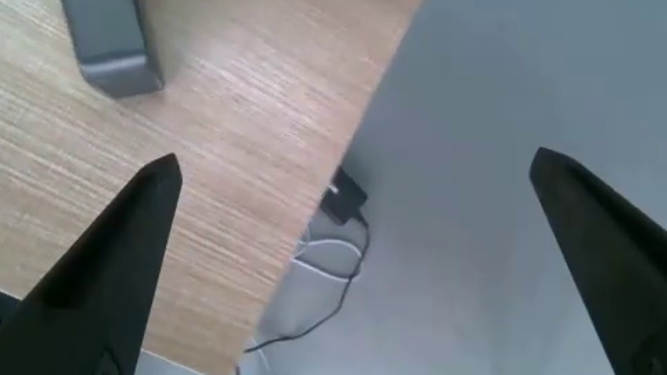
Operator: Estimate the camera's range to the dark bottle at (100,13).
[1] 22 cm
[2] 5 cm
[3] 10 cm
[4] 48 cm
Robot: 1
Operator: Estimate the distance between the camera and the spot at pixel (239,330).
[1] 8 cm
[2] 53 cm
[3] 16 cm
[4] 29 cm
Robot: 4
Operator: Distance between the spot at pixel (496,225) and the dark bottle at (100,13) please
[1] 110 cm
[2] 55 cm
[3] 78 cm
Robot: 1
